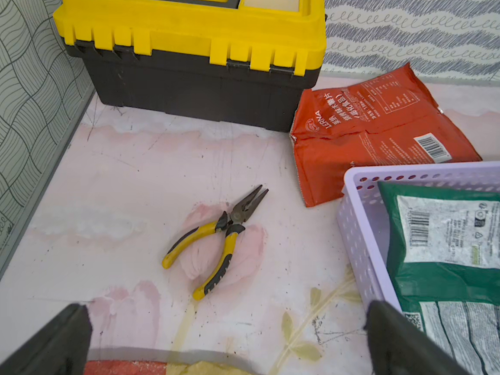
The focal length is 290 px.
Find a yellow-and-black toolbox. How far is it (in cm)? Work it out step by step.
Location: (194, 37)
Edges: (54, 13), (323, 54)
Size in the image = √((323 - 54)² + (54 - 13)²) = 272 px
True size ≈ 34.6 cm
Distance = focal length · true size / size in the image = 290 · 34.6 / 272 = 36.9 cm
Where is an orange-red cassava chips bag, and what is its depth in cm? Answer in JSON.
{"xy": [378, 122], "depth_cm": 46.9}
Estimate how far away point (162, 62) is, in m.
0.39
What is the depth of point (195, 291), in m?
0.31
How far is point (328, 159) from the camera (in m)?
0.41
